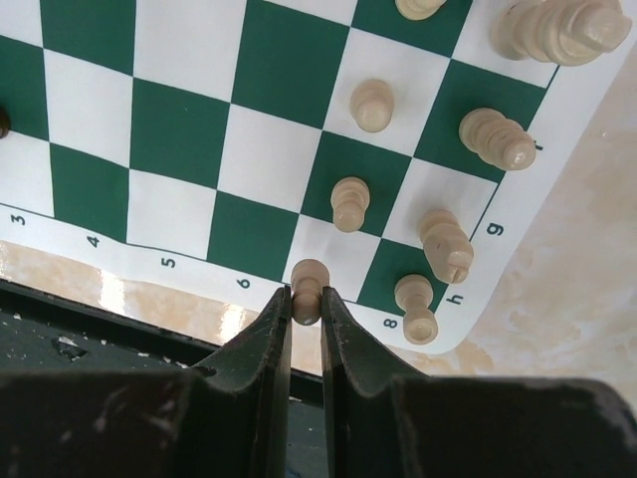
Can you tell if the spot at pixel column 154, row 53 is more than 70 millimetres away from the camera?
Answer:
Yes.
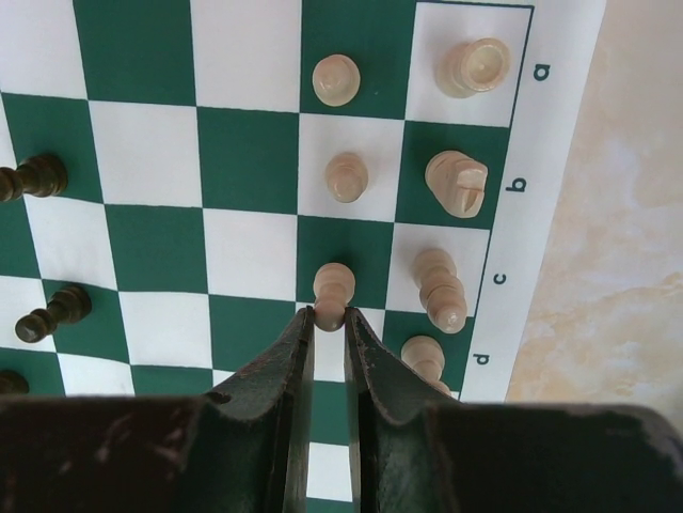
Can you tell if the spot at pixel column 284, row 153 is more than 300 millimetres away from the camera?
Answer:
No.
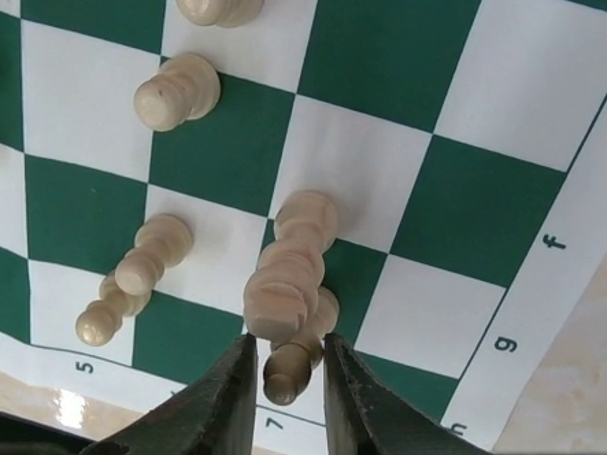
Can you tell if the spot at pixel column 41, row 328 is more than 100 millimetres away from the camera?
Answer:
Yes.
